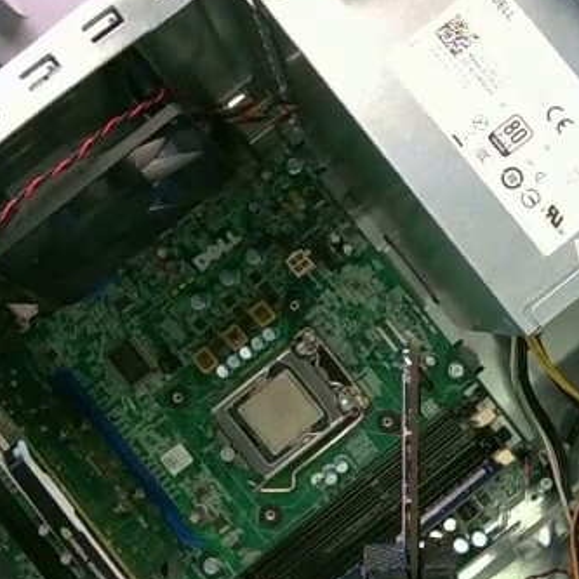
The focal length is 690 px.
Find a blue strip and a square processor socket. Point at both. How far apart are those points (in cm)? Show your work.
Blue strip: pixel (68, 383), depth: about 33.9 cm
Square processor socket: pixel (299, 402), depth: about 34.2 cm
Difference in the image plane: about 11.4 cm
Depth difference = 34.2 - 33.9 = 0.3 cm
Distance = sqrt(difference in the image plane^2 + depth difference^2) = sqrt(11.4^2 + 0.3^2) = 11.4 cm
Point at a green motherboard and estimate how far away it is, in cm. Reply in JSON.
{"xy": [207, 402], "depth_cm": 34.6}
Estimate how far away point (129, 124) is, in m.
0.208
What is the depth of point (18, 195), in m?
0.203
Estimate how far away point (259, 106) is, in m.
0.320
